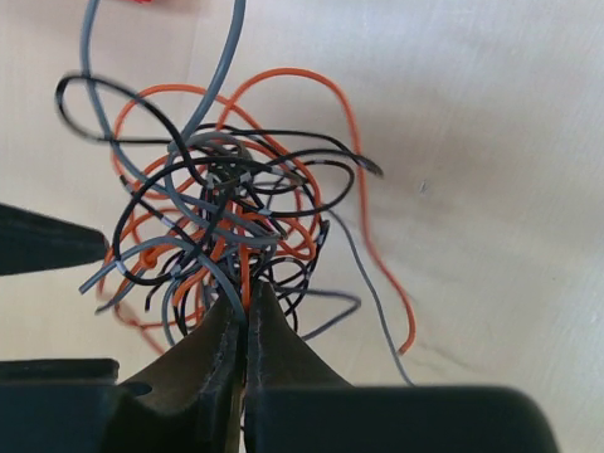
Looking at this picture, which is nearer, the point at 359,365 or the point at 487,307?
the point at 487,307

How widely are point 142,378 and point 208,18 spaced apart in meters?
0.210

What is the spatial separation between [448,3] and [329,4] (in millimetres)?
50

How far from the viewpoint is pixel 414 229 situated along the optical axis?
222 mm

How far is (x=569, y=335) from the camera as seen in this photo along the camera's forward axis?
0.203m

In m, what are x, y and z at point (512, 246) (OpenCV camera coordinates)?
(0.084, 0.008, 0.205)

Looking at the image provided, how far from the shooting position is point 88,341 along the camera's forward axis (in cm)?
35.9

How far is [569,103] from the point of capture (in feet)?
0.603

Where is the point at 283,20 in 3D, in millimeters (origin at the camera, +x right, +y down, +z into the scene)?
(-8, -94, 226)

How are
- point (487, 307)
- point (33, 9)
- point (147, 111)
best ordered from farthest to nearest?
point (33, 9) > point (147, 111) > point (487, 307)

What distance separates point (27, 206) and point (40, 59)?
11.0 cm

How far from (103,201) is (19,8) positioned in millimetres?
136

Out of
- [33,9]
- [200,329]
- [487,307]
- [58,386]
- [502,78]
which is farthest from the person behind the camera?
[33,9]

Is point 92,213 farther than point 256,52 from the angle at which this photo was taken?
Yes

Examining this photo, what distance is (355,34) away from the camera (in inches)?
8.36

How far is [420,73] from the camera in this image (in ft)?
0.671

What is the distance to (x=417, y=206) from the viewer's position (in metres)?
0.219

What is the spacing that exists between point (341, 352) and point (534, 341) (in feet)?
0.295

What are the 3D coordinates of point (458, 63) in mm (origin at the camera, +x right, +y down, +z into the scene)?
(61, -63, 197)

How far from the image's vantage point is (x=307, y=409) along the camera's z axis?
3.3 centimetres

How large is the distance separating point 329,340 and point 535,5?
172 mm

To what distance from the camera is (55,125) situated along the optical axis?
316 mm

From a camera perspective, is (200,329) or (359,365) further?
(359,365)
